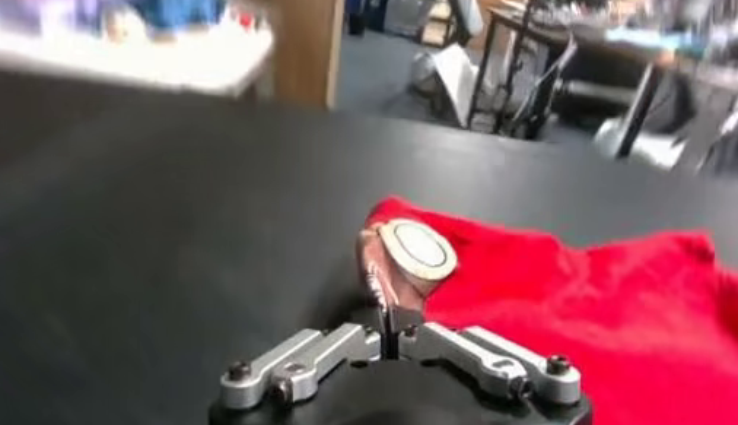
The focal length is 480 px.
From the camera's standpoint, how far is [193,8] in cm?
76.2

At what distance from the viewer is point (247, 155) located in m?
0.43

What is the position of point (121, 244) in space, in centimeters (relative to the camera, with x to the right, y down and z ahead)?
(-15.1, 1.9, 29.1)

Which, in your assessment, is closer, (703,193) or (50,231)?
(50,231)

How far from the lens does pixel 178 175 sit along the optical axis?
1.238 ft

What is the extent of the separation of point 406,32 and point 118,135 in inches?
234.04

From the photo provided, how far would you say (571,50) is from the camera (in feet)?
6.65

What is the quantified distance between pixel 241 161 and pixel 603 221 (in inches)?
12.91

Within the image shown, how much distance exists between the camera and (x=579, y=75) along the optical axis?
3.81 metres

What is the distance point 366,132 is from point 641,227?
0.936 ft

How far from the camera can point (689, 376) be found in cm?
24.8

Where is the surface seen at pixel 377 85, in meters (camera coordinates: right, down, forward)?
(0.061, -1.000, 3.765)

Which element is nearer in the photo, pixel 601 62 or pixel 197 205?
pixel 197 205

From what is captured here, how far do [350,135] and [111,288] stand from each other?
308mm

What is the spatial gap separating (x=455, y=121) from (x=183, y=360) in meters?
3.19

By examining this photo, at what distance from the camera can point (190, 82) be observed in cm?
61.4

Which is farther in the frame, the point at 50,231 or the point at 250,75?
the point at 250,75

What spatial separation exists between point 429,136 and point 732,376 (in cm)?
36.2

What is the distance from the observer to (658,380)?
0.797 feet

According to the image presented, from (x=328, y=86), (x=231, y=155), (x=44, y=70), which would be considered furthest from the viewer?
(x=328, y=86)

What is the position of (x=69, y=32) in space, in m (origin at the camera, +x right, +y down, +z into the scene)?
(-0.449, -0.268, 0.702)

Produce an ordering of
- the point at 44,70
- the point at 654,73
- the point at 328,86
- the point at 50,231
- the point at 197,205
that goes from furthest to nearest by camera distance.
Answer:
1. the point at 654,73
2. the point at 328,86
3. the point at 44,70
4. the point at 197,205
5. the point at 50,231

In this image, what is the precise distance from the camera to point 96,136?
41.2 cm
